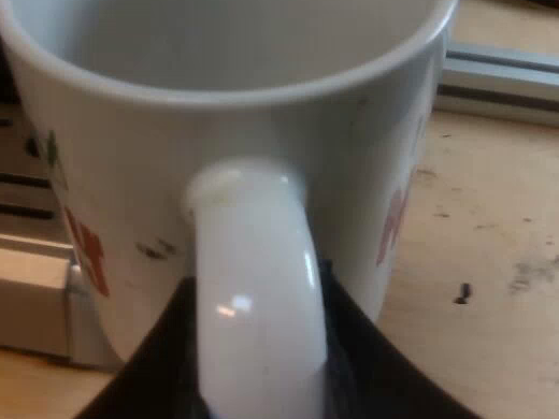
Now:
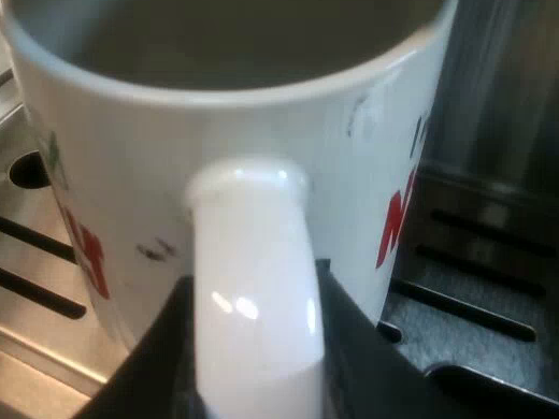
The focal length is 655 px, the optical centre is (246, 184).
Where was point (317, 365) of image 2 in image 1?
moved
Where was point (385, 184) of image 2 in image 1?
moved
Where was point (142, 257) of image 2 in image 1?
moved
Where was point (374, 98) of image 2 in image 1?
moved
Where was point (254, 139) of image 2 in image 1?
moved
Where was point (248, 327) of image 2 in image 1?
moved
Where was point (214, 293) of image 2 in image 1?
moved
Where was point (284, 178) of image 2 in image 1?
moved
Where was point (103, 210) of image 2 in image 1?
moved
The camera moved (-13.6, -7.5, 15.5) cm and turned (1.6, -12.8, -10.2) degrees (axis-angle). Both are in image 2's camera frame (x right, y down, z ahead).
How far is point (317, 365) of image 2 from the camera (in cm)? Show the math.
Same point in image 1: it moved, so can't triangulate
Depth by eye ≈ 8.4 cm
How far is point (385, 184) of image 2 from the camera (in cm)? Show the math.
Same point in image 1: it moved, so can't triangulate
Depth by eye ≈ 13.1 cm
